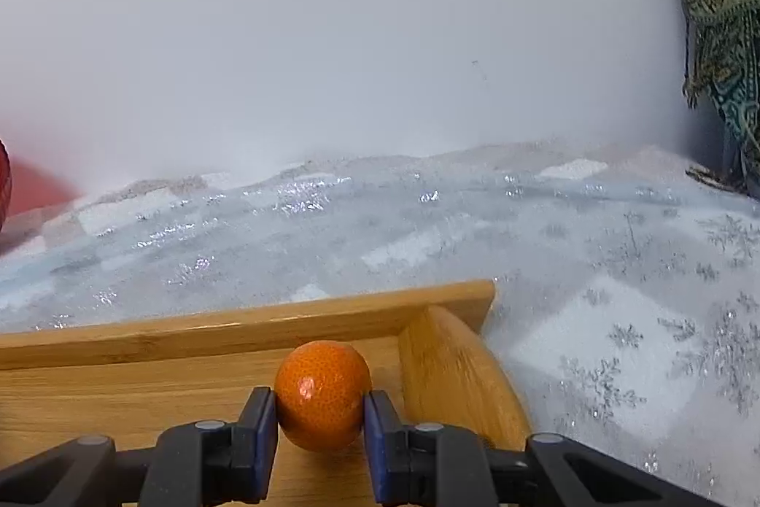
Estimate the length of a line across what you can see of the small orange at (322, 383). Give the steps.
True span ≈ 2.9 cm
Edges: (304, 449), (335, 341)
Apparent span = √((335 - 304)² + (449 - 341)²) = 112 px
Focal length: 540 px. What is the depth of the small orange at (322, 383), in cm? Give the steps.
Depth = focal length · true span / apparent span = 540 · 2.9 / 112 = 14.0 cm
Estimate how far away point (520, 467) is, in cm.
8.6
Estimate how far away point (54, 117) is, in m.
0.55
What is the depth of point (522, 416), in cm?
15.0
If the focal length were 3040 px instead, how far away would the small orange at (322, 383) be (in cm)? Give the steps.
Depth = focal length · true span / apparent span = 3040 · 2.9 / 112 = 78.7 cm
